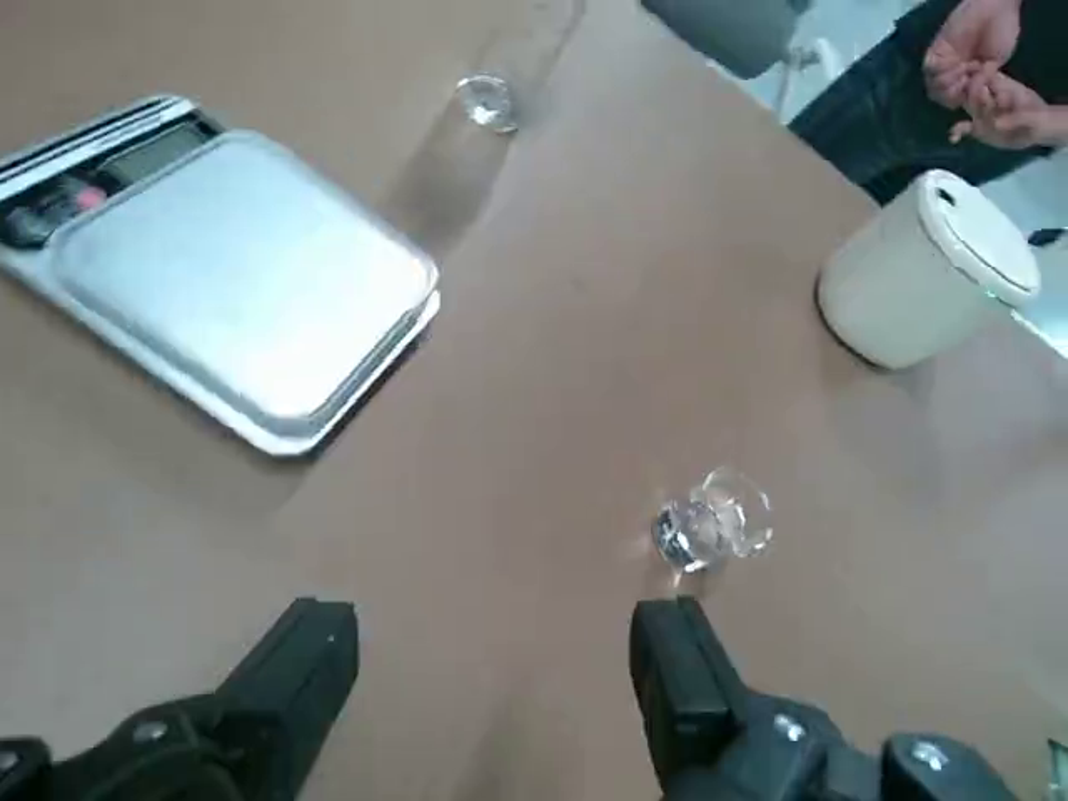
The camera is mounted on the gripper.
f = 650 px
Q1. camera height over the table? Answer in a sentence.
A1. It's 0.320 metres up.

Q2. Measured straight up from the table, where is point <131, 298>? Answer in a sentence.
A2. Its height is 0.030 metres.

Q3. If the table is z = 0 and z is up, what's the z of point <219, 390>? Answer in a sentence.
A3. It's 0.026 metres up.

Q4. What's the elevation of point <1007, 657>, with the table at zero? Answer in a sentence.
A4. It's 0.000 metres up.

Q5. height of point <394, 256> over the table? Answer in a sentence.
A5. Its height is 0.034 metres.

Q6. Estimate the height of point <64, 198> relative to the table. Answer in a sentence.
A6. Its height is 0.019 metres.

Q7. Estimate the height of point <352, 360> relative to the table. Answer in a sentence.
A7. It's 0.030 metres up.

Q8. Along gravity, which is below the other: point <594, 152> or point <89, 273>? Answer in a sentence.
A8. It's point <594, 152>.

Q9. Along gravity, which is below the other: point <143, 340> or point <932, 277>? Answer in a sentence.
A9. It's point <143, 340>.

